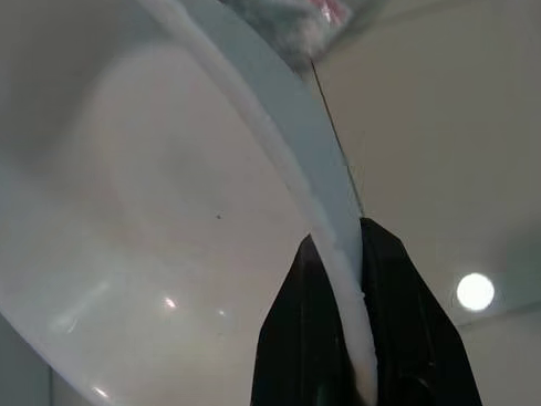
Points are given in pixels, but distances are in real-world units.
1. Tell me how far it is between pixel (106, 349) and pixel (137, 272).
Approximately 2.9 centimeters
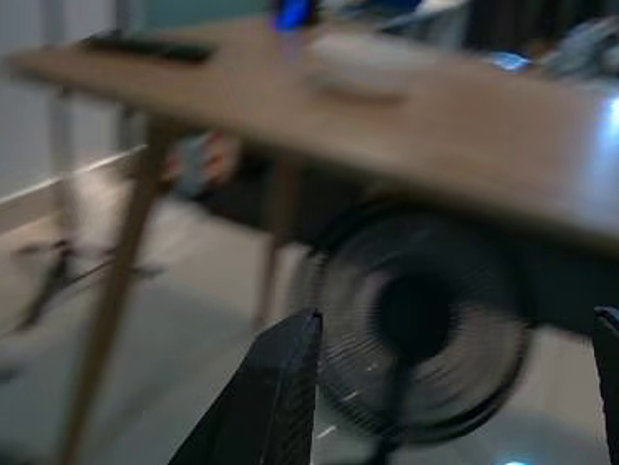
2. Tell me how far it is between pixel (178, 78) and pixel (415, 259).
Approximately 37.4 centimeters
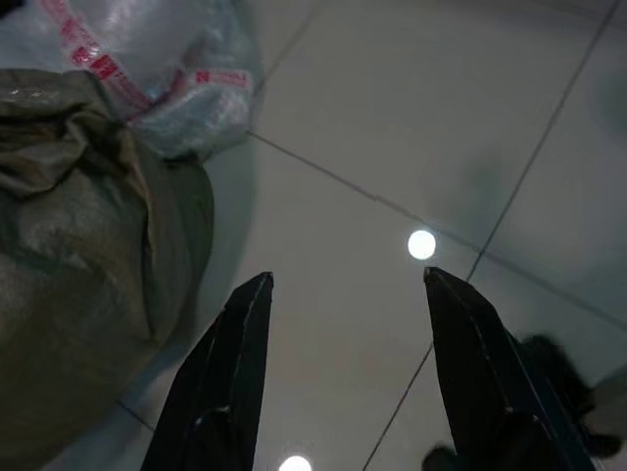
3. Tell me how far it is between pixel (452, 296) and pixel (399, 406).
Approximately 61.9 centimeters
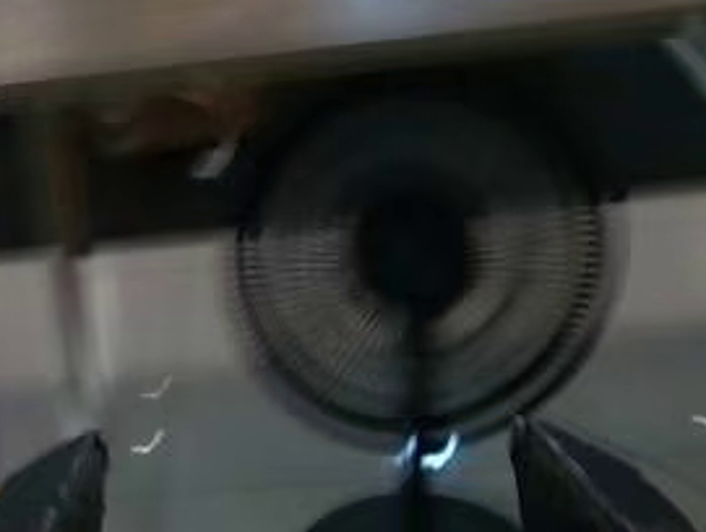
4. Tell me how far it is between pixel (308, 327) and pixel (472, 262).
Approximately 15.2 centimeters
